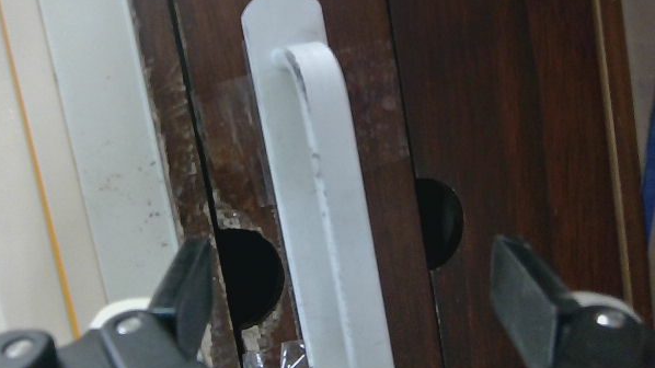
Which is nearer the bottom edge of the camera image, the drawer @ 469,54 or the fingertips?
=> the fingertips
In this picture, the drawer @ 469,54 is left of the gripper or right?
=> right
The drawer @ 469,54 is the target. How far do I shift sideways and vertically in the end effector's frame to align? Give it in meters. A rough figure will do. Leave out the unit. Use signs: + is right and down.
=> [0.05, -0.05]
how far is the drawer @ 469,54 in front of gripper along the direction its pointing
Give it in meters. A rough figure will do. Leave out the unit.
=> 0.06
